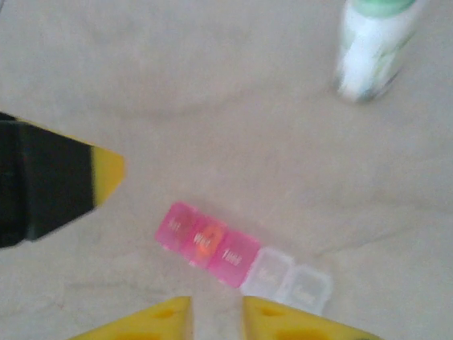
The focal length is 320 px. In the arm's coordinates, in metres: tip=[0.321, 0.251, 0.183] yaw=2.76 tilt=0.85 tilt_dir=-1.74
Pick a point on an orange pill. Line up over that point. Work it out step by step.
Orange pill: at (213, 236)
Going straight down, the gripper lands at: (268, 313)
Offset right in the image ≈ -0.039 m
Offset up in the image ≈ 0.059 m
Image right, in the arm's axes = (cos(yaw), sin(yaw)) = (cos(2.76), sin(2.76)) = (-0.928, 0.372)
Image up, in the arm's axes = (-sin(yaw), cos(yaw)) = (-0.372, -0.928)
Move = offset right * image right + offset up * image up = -0.039 * (-0.928, 0.372) + 0.059 * (-0.372, -0.928) = (0.014, -0.069) m
Goal = tip + move = (0.321, 0.251) + (0.014, -0.069) = (0.335, 0.182) m
Length of the move = sqrt(0.014^2 + (-0.069)^2) = 0.070 m
Already lined up (within 0.02 m)? 0.070 >= 0.02, so no
